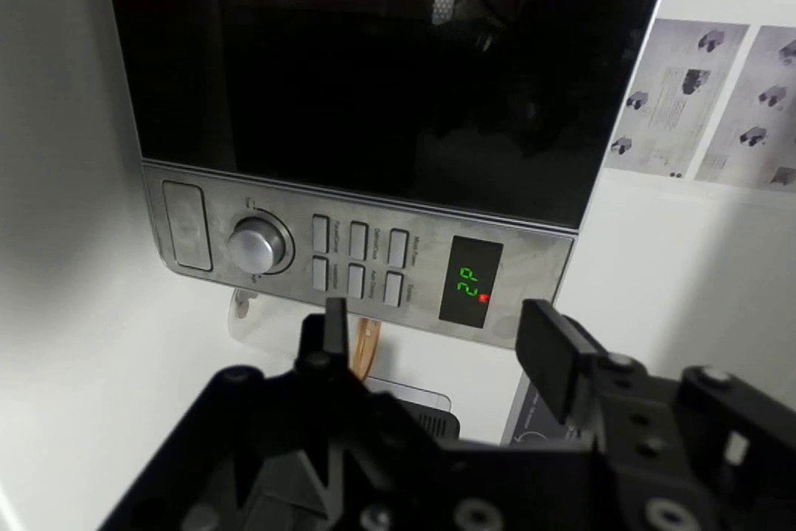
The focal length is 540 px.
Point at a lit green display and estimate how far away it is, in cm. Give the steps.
Pixel: (472, 279)
Edge pixels: (446, 277), (493, 286)
Span in pixels = √((493 - 446)² + (286 - 277)²) = 48 px
True span ≈ 2.4 cm
Distance from the camera = focal length · true span / span in pixels = 540 · 2.4 / 48 = 27.0 cm
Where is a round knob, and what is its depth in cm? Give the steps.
Pixel: (256, 247)
Edge pixels: (234, 226), (277, 265)
Span in pixels = √((277 - 234)² + (265 - 226)²) = 58 px
True span ≈ 3.3 cm
Distance from the camera = focal length · true span / span in pixels = 540 · 3.3 / 58 = 30.7 cm
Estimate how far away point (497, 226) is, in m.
0.257
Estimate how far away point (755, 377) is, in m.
0.762
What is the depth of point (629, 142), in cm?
65.6
